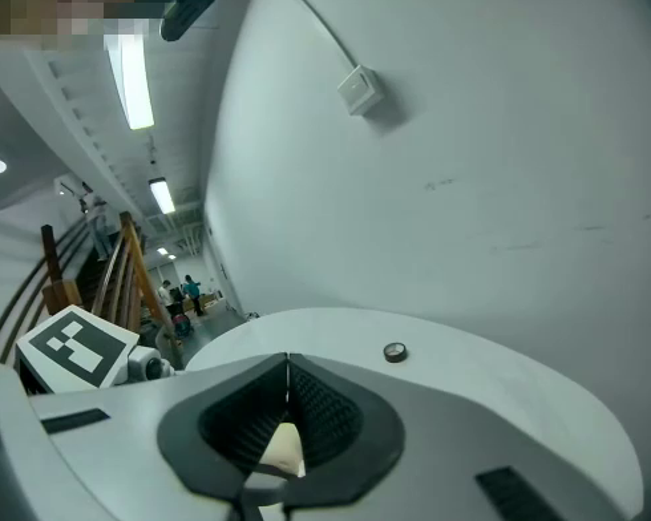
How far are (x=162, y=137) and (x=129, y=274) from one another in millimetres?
1630

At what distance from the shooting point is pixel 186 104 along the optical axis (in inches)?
51.21

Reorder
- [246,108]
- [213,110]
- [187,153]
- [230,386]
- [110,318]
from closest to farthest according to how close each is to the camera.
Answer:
[230,386] < [246,108] < [110,318] < [213,110] < [187,153]

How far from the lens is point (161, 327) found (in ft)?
6.311

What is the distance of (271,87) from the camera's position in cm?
65.1

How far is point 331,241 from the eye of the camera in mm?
738

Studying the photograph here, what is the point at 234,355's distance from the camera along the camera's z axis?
24.73 inches

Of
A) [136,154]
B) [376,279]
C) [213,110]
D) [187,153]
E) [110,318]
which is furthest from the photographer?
[187,153]

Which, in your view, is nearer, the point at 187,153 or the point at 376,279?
the point at 376,279

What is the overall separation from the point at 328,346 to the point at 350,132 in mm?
599

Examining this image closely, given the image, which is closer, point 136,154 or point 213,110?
point 213,110

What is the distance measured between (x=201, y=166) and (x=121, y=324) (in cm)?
219.7

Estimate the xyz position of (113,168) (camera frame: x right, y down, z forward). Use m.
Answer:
(-2.370, -1.089, 1.414)

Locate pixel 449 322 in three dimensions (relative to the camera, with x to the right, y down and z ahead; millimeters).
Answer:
(315, 152, 468)

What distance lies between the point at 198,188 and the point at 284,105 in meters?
3.222

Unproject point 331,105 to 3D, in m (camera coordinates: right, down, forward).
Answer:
(0.031, -0.447, 0.503)

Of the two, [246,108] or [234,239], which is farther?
[234,239]

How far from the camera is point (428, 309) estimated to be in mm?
508

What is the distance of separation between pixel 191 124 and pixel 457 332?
2603 millimetres

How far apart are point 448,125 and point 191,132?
2477mm

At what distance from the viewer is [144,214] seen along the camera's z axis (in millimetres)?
2748

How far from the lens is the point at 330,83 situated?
469 millimetres

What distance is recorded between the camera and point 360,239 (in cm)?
62.5
